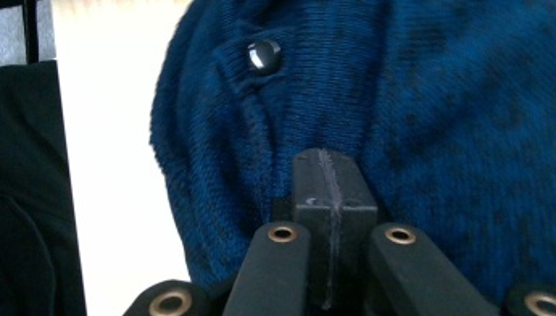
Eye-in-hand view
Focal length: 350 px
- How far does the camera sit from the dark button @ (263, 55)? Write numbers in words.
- thirteen centimetres
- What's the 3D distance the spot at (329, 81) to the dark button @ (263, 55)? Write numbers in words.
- three centimetres
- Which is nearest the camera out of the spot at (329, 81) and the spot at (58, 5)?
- the spot at (329, 81)
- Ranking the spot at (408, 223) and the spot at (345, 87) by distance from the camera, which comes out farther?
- the spot at (345, 87)
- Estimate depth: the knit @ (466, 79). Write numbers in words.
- eleven centimetres
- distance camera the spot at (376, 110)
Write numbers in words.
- eleven centimetres
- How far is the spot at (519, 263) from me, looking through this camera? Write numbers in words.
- nine centimetres
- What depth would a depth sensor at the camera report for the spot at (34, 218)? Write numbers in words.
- twenty-three centimetres
